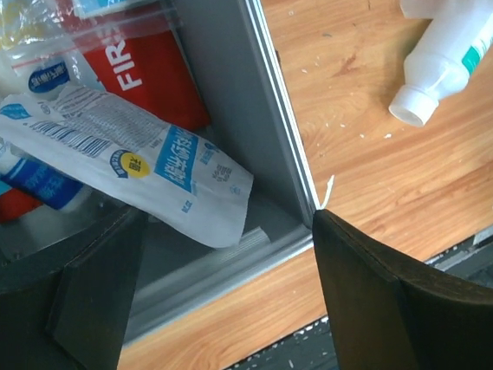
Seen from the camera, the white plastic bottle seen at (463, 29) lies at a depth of 25.9 centimeters.
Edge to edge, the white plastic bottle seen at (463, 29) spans 4.3 centimeters.
